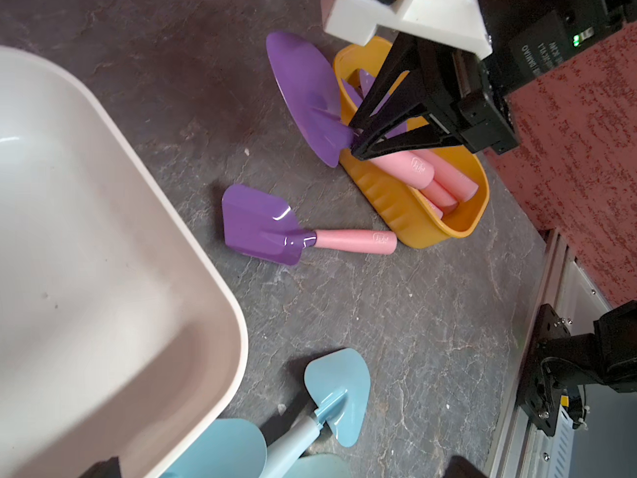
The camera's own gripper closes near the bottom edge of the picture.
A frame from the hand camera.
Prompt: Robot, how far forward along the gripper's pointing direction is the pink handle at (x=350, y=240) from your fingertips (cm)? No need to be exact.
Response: 28 cm.

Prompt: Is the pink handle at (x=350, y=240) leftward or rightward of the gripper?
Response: Right.

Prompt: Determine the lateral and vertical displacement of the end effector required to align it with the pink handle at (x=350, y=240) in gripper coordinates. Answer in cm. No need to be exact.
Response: 8 cm to the right and 3 cm down.

